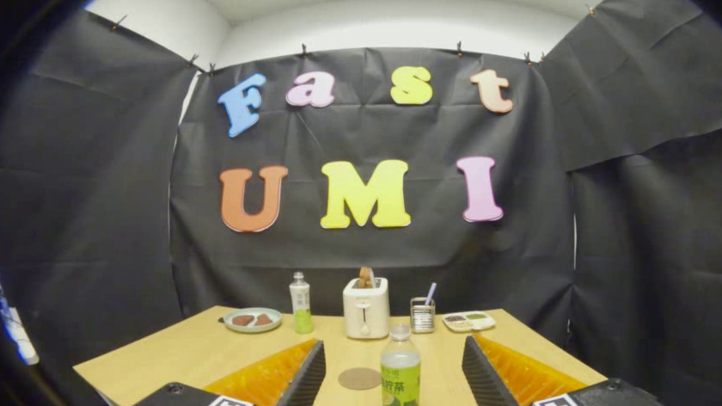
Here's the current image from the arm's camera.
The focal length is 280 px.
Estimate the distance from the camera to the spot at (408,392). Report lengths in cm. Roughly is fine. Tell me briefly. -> 30 centimeters or so.
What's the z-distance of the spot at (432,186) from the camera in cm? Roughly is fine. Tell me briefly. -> 103 centimeters.
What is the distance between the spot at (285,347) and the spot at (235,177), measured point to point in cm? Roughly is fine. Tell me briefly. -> About 80 centimeters.
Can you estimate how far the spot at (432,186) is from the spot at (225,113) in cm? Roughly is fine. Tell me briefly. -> Approximately 106 centimeters.
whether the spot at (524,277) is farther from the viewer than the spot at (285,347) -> yes
